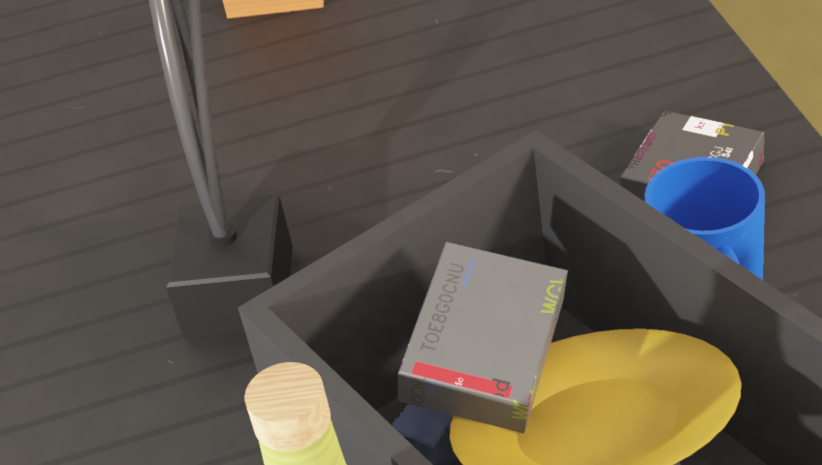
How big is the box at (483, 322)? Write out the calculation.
Physical span ~ 8.9 cm
Endpoints: (457, 416), (503, 256)
Apparent span = sqrt((503 - 457)**2 + (416 - 256)**2) = 166 px
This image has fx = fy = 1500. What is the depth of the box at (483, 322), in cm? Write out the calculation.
Distance = focal length * physical span / apparent span = 1500 * 8.9 / 166 = 80.4 cm
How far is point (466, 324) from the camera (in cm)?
74.9
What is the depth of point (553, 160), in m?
0.82
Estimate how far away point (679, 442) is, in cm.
68.6
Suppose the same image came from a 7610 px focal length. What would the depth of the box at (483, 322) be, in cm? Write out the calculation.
Distance = focal length * physical span / apparent span = 7610 * 8.9 / 166 = 408.0 cm
